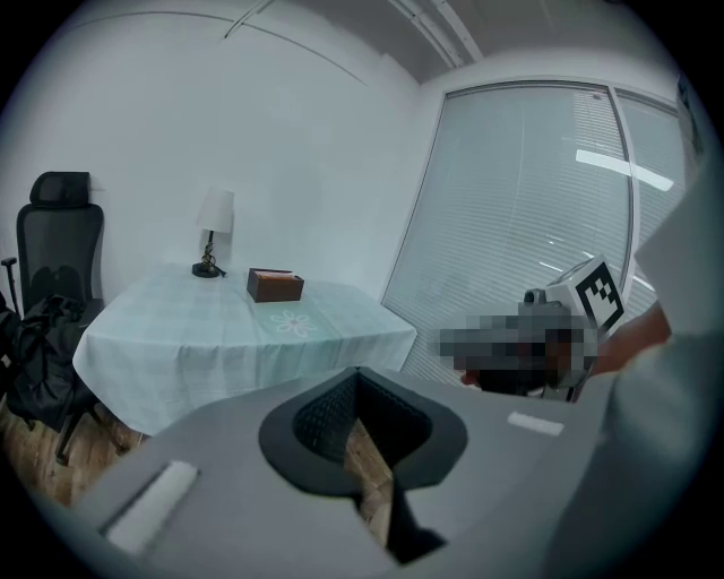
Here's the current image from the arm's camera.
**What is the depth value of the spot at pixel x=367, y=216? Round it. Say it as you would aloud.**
one hundred fourteen centimetres

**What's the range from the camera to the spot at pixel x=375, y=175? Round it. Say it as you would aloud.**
one hundred five centimetres

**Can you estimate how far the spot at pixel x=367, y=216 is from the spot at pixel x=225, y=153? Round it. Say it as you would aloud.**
ninety-one centimetres

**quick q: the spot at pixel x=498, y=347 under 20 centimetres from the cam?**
yes

